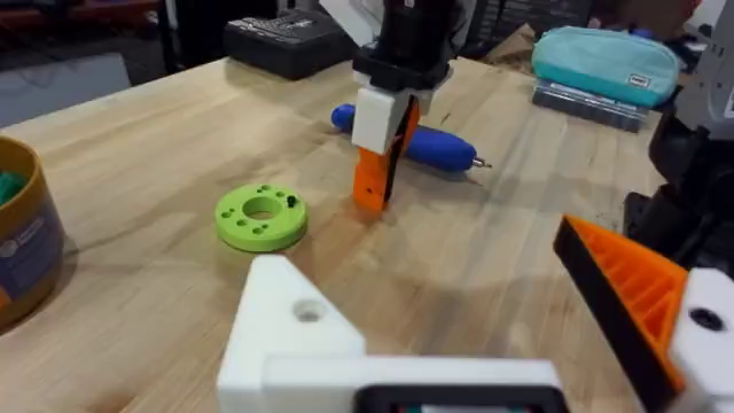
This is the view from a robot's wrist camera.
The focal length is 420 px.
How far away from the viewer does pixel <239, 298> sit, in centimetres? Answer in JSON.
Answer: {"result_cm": 34.5}
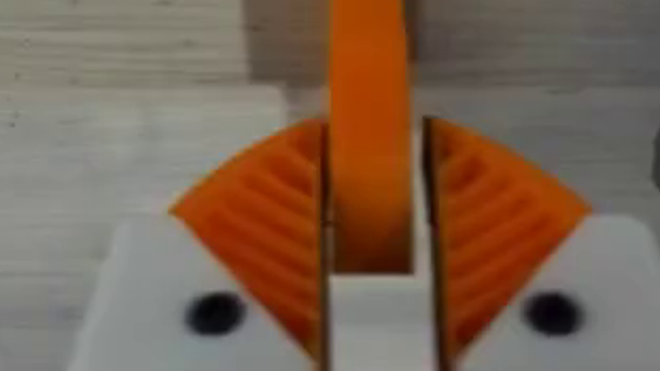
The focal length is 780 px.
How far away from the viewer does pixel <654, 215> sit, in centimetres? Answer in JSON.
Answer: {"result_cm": 28.1}
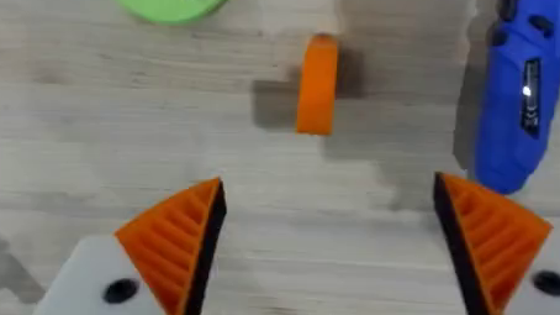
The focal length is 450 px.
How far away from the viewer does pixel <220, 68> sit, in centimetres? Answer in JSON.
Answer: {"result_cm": 32.9}
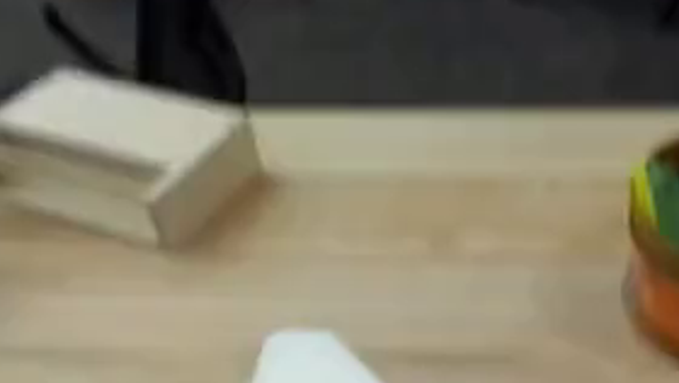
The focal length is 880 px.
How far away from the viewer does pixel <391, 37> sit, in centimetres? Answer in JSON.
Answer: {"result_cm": 272.9}
